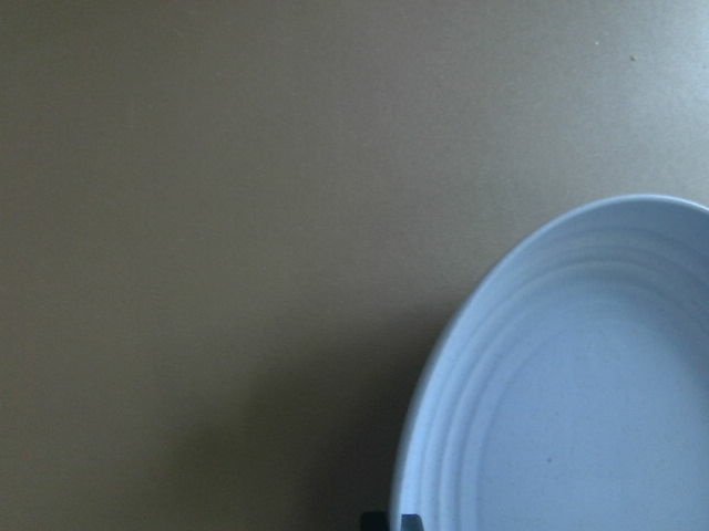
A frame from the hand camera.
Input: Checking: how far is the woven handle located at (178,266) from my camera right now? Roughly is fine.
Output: I can't see the woven handle here.
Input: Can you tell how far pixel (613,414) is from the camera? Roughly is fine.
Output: 22 cm
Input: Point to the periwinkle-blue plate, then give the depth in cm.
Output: (576,410), 21 cm
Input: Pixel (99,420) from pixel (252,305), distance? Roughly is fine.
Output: 7 cm
